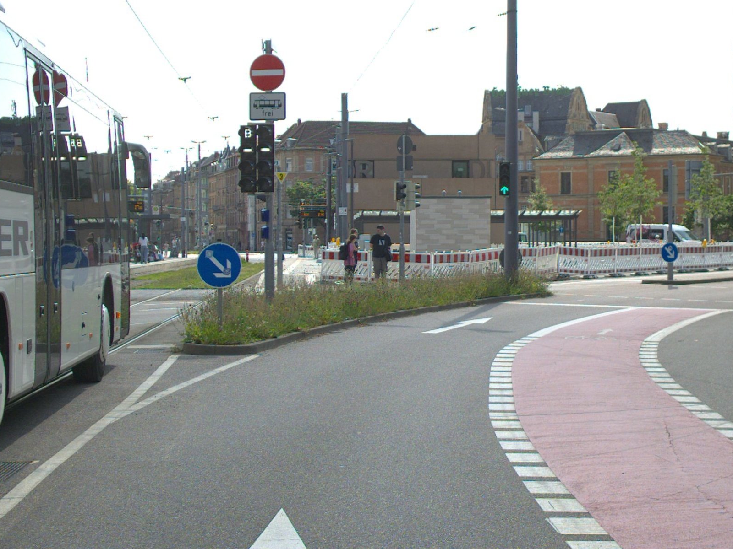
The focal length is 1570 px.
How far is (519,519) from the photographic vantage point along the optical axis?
29.0 feet

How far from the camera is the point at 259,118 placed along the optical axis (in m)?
24.8

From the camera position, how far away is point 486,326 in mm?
27174

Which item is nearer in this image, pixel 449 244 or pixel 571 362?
pixel 571 362

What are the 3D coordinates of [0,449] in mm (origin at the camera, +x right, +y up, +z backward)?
(-2346, -1121, -10081)

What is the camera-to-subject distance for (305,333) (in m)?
22.8

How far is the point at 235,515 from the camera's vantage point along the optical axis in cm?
876

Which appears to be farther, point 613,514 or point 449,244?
point 449,244

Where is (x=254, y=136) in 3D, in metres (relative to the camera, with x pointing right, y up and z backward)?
(-1.78, 2.19, -24.99)

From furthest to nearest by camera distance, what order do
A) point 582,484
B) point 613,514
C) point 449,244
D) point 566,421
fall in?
point 449,244
point 566,421
point 582,484
point 613,514

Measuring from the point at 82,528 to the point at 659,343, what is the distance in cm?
1669

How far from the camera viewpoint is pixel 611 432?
43.0 feet

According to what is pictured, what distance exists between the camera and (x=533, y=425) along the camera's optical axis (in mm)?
13439

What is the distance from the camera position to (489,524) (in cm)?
859

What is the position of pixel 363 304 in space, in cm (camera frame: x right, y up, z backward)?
(-4, -52, -2718)

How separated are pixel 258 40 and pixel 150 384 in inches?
391

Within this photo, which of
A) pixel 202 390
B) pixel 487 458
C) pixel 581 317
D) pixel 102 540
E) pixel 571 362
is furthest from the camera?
pixel 581 317

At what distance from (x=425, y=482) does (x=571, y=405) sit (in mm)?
5325

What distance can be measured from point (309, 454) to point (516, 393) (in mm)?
5151

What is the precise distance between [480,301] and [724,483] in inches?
907

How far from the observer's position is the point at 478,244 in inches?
2233

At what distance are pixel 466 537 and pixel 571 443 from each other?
4.27 meters
